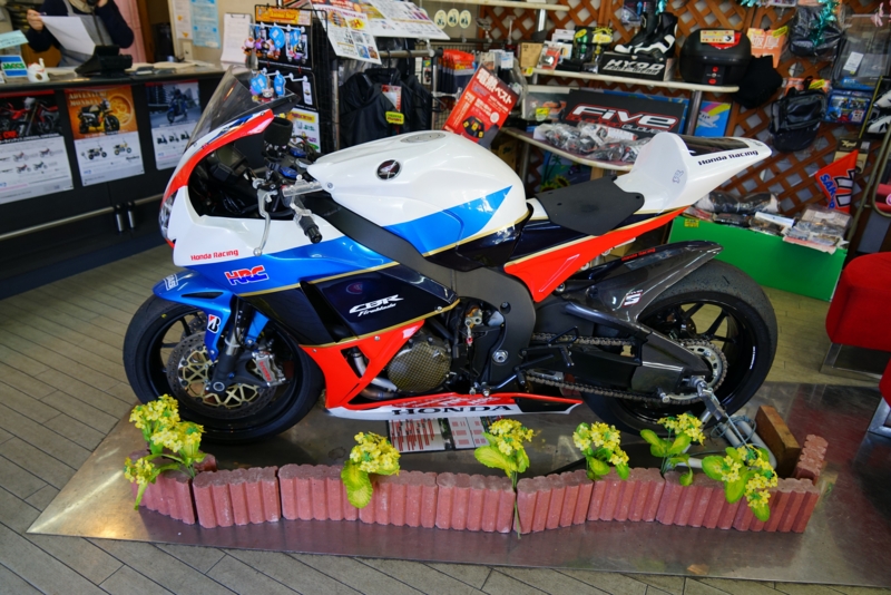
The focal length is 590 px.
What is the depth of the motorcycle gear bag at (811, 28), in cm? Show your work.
Endpoints: (824, 0), (824, 56)
Physical span ≈ 31.0 cm
Span in the image = 56 − 0 = 56 px
Distance = focal length × physical span / span in the image = 590 × 31.0 / 56 = 326.6 cm
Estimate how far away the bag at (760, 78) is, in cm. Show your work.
Endpoints: (771, 56), (745, 107)
Physical span ≈ 34.0 cm
Span in the image = √((771 − 745)² + (107 − 56)²) = 57 px
Distance = focal length × physical span / span in the image = 590 × 34.0 / 57 = 351.9 cm
